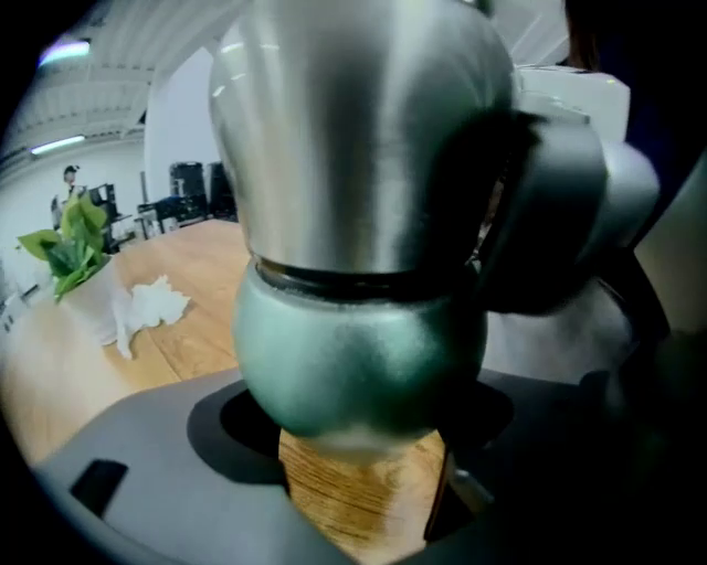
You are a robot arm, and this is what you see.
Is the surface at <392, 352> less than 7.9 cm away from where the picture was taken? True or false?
true
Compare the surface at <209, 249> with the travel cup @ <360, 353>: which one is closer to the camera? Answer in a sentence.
From the camera's viewpoint, the closer of the surface at <209, 249> and the travel cup @ <360, 353> is the travel cup @ <360, 353>.
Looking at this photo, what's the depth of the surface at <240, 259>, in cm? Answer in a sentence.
The surface at <240, 259> sits 33.5 cm from the camera.
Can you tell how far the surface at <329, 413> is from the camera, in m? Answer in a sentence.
The surface at <329, 413> sits 0.062 m from the camera.
